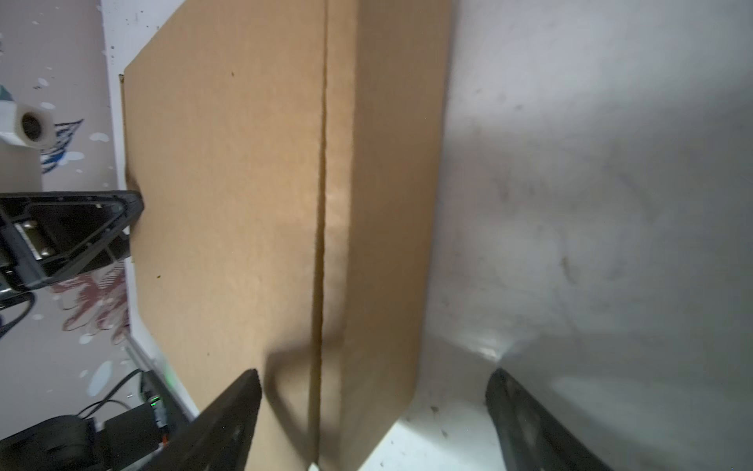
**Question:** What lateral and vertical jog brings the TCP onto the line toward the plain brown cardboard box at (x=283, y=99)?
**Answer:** left by 2.7 centimetres, then up by 8.5 centimetres

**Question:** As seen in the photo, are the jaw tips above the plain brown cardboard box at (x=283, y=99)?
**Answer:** no

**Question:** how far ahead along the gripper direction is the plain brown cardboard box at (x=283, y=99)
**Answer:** 3.0 centimetres

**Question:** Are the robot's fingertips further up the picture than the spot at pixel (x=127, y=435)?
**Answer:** yes

